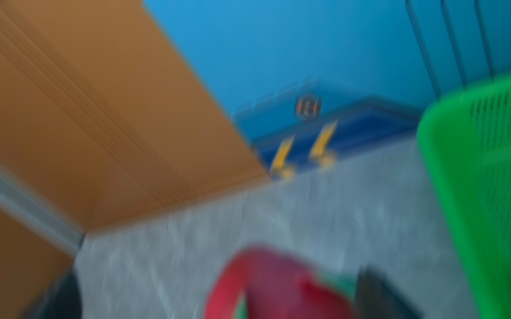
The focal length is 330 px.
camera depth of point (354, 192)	22.7 inches
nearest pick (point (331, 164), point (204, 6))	point (204, 6)
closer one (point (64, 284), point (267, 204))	point (64, 284)
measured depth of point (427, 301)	17.7 inches
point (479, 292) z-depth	13.4 inches
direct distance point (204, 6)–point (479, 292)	16.8 inches
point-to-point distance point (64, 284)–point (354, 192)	20.9 inches
